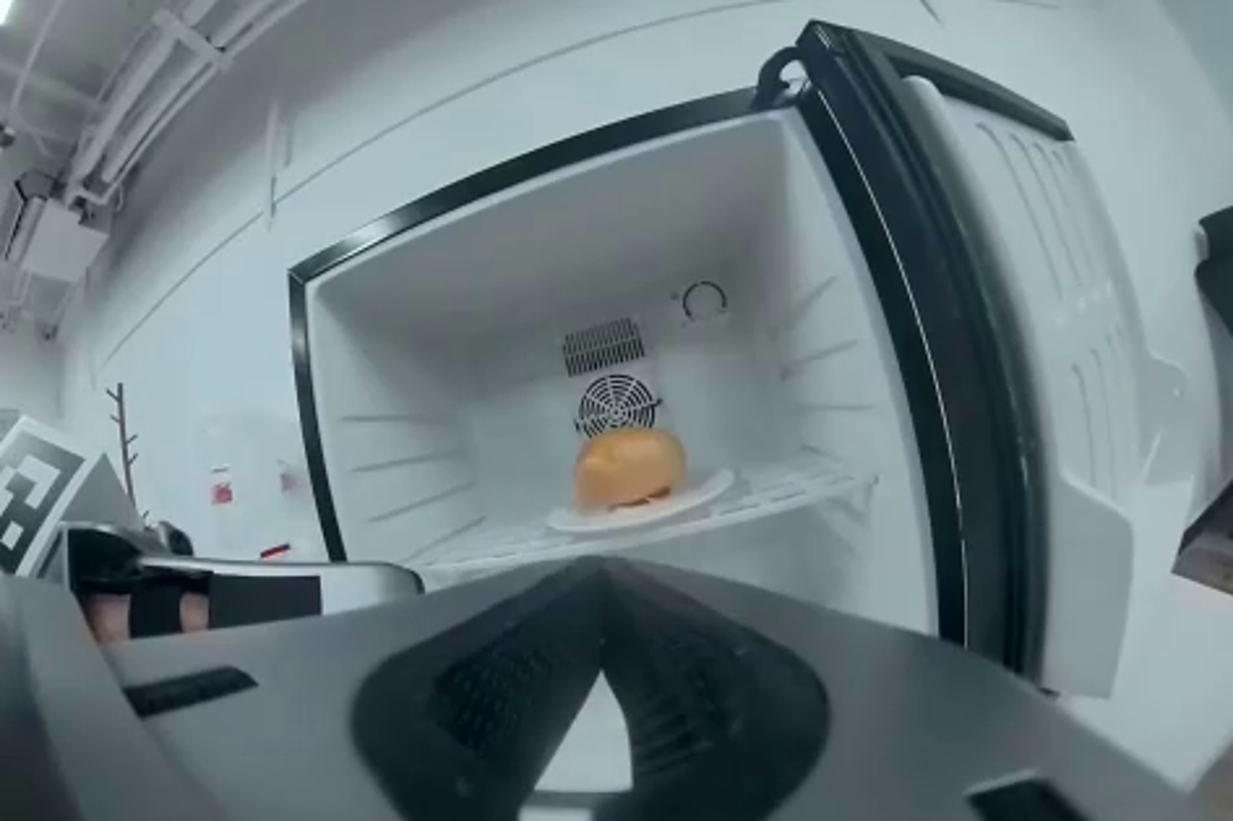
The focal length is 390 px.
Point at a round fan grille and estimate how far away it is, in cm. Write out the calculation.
Position in the image: (613, 402)
Opposite edges: (579, 408), (654, 396)
Apparent size = sqrt((654 - 579)^2 + (408 - 396)^2) = 76 px
Actual size: about 8.1 cm
Distance = focal length * actual size / apparent size = 390 * 8.1 / 76 = 41.6 cm
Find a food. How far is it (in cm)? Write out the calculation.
Position in the image: (621, 465)
Opposite edges: (574, 474), (683, 459)
Apparent size = sqrt((683 - 574)^2 + (474 - 459)^2) = 110 px
Actual size: about 8.4 cm
Distance = focal length * actual size / apparent size = 390 * 8.4 / 110 = 29.8 cm
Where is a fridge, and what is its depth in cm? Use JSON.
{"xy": [853, 274], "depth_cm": 19.6}
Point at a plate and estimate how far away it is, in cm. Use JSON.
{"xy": [637, 519], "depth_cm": 25.5}
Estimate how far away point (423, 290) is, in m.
0.316
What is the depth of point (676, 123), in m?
0.218
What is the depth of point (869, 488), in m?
0.229
